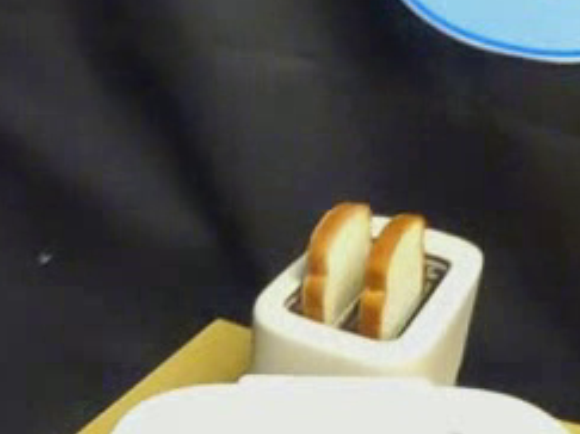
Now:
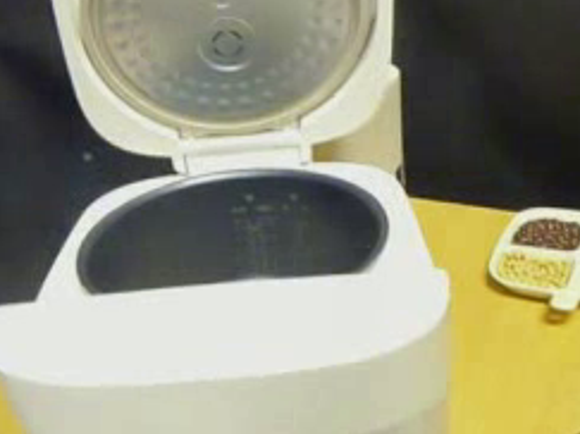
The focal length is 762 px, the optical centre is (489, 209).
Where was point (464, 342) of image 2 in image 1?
out of view
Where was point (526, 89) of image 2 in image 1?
out of view
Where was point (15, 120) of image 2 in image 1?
out of view
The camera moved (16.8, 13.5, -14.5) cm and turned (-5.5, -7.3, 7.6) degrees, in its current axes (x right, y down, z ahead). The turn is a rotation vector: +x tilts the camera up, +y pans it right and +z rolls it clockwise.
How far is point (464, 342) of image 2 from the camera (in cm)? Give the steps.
In image 1: out of view, so can't triangulate
Depth ≈ 59.4 cm
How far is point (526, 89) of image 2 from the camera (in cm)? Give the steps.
In image 1: out of view, so can't triangulate
Depth ≈ 80.0 cm
